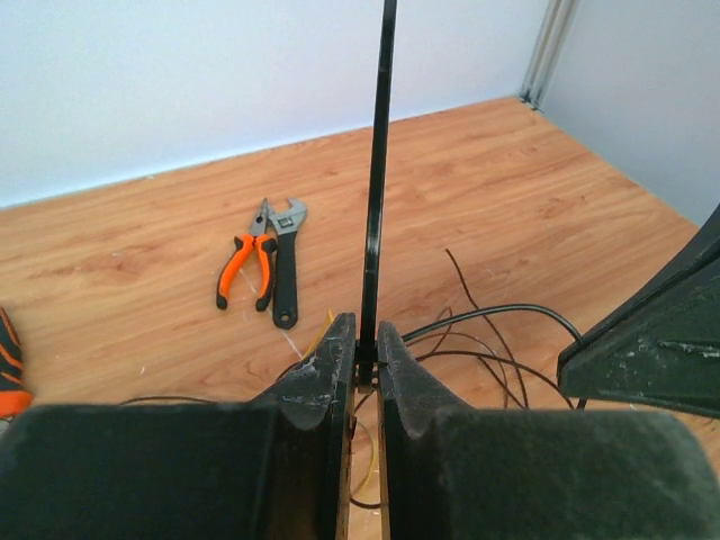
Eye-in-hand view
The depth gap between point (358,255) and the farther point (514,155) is 159 millimeters.
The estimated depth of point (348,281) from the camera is 481 millimeters.
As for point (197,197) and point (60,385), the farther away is point (197,197).
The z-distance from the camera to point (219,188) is 574 millimeters.
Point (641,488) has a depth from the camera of 30 millimeters.
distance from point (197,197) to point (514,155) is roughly 461 millimeters
